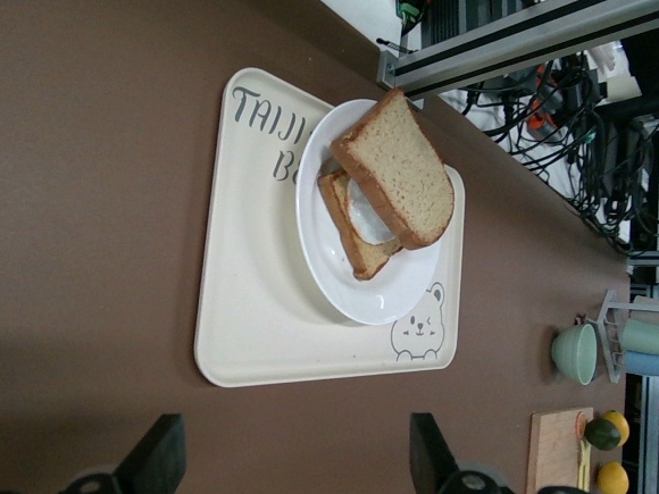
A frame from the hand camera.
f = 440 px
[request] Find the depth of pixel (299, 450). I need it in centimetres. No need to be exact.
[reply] 41 centimetres
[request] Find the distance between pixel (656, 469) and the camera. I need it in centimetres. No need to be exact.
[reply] 163 centimetres
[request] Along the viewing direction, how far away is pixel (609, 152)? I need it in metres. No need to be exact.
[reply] 1.10 metres
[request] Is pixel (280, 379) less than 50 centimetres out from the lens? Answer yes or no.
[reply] yes
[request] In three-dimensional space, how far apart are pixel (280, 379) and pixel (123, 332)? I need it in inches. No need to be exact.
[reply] 6 inches
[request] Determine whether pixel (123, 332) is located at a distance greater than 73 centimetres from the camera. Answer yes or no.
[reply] no
